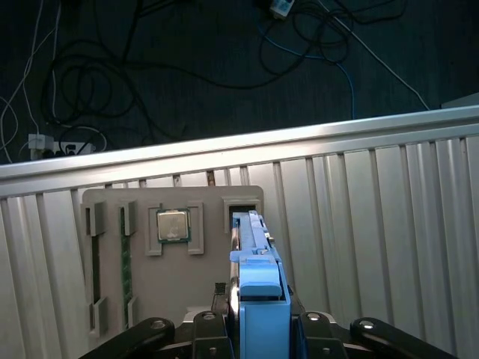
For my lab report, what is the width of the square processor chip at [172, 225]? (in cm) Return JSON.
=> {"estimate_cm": 3.5}
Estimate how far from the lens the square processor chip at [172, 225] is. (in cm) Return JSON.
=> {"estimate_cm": 33.0}
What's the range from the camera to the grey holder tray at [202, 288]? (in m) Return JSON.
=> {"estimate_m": 0.344}
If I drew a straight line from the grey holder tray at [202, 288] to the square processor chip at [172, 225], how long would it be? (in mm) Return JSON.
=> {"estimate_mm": 83}
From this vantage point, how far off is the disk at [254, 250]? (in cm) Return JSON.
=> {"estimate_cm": 14.7}
